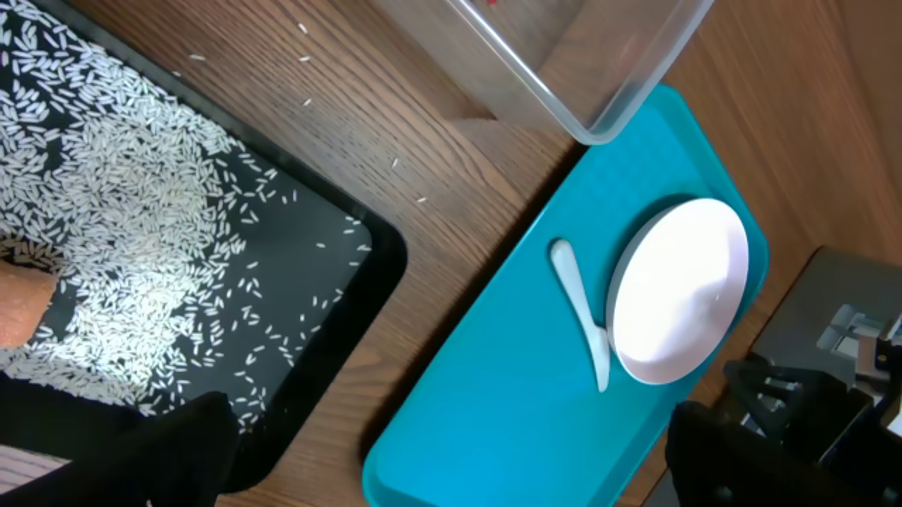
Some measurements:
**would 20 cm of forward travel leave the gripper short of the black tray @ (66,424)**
no

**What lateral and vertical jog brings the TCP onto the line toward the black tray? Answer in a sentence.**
To aim the arm at the black tray, jog it 20.1 cm left and 11.2 cm down.

